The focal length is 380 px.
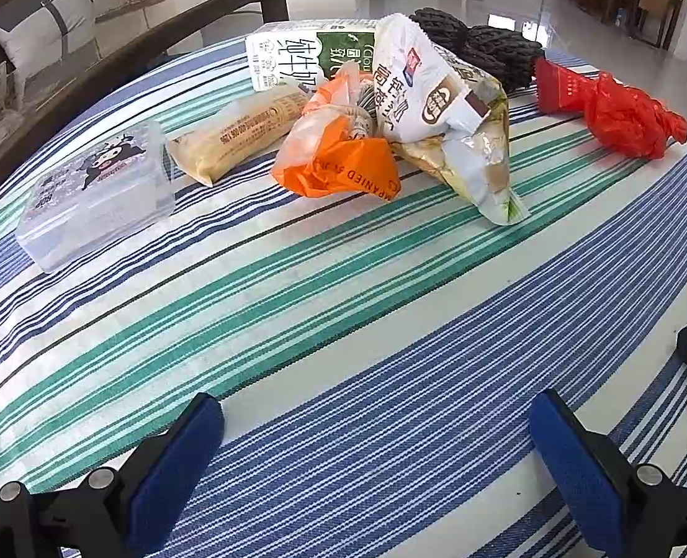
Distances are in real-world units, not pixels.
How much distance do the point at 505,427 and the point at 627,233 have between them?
0.412 ft

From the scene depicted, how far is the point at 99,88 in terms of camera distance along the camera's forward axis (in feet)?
1.071

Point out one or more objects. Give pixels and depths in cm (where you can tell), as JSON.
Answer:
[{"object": "tan wrapped pack", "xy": [239, 136], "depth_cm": 18.1}, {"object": "orange wrapper", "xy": [338, 152], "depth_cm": 13.4}, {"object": "round striped table", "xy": [316, 351], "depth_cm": 12.7}, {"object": "white-and-gold snack bag", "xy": [453, 127]}, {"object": "red plastic bag", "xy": [620, 118], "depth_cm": 16.6}, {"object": "clear plastic box", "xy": [99, 195]}]

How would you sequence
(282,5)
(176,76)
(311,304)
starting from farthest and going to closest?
(282,5) → (176,76) → (311,304)

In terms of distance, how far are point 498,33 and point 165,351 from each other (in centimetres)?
28.9

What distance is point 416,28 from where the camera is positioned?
13.2cm

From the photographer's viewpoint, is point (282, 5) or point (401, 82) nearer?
point (401, 82)

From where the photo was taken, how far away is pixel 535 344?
0.121 meters

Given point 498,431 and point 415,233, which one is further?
point 415,233

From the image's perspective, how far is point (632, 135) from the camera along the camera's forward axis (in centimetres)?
16.9

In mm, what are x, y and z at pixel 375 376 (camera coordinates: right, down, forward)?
(10, 31, 120)

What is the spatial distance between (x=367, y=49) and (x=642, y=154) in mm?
193

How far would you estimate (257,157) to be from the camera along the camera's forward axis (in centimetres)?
20.0

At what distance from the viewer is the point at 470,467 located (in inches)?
3.86

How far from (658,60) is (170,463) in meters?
3.795

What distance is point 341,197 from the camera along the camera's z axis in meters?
0.175

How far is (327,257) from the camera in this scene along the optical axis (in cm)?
15.2

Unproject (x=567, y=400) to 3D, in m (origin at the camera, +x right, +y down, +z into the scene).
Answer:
(0.074, 0.041, 0.107)
